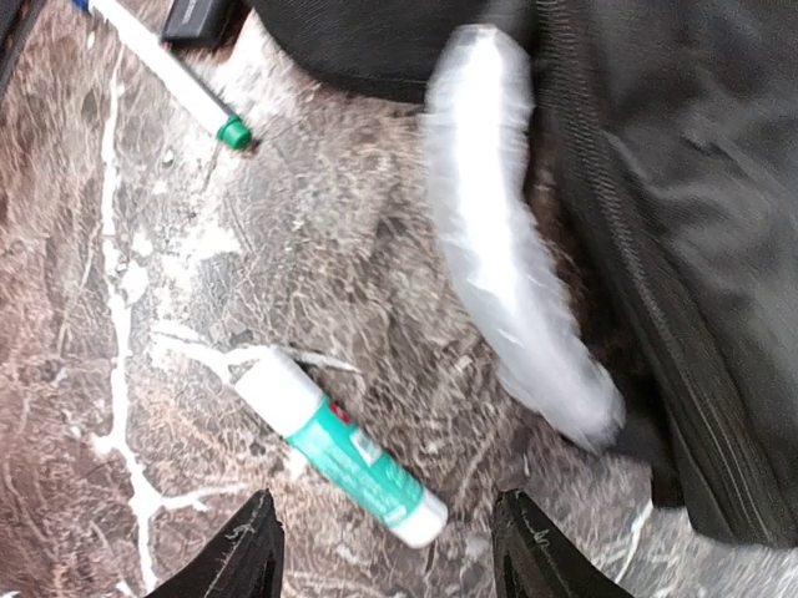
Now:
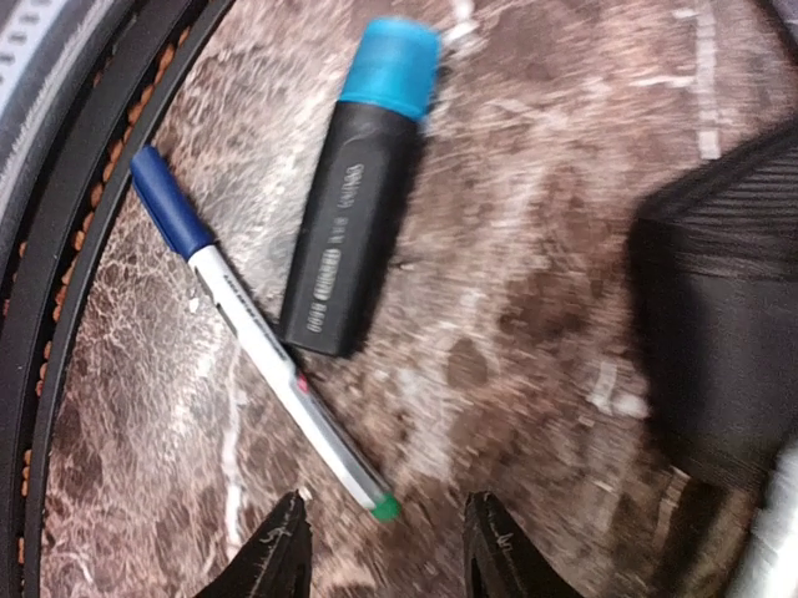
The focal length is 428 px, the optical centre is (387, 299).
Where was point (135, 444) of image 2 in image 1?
[36, 166]
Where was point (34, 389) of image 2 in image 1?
out of view
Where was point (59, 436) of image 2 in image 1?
out of view
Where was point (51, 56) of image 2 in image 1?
out of view
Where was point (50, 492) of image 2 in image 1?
out of view
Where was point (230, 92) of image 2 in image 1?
out of view
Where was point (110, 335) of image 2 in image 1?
[27, 88]
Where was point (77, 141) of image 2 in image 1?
out of view
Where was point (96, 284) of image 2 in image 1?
[21, 58]
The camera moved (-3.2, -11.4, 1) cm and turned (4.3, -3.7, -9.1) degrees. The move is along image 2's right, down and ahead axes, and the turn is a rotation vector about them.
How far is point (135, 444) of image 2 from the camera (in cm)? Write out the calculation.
Same point in image 1: (36, 166)
Lens distortion: too large to triangulate
Depth by eye ≈ 12.6 cm
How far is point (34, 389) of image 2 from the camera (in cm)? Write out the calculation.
Same point in image 1: out of view, so can't triangulate
Depth by eye ≈ 12.6 cm
